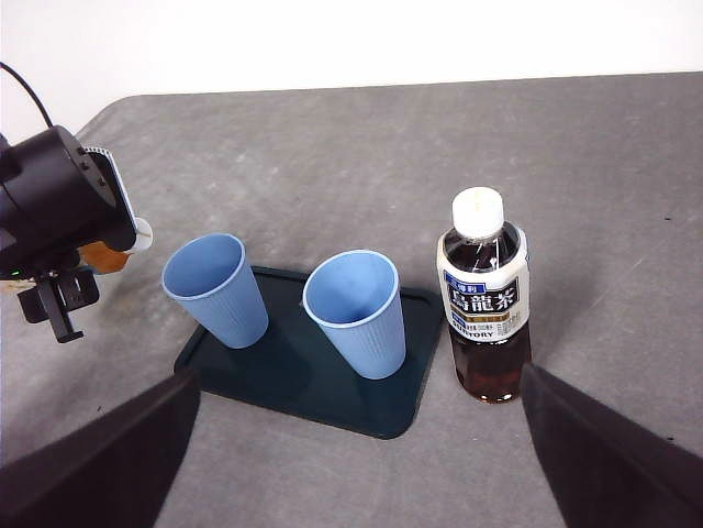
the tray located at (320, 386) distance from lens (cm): 47.9
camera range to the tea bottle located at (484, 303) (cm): 33.1
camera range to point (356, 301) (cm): 47.5
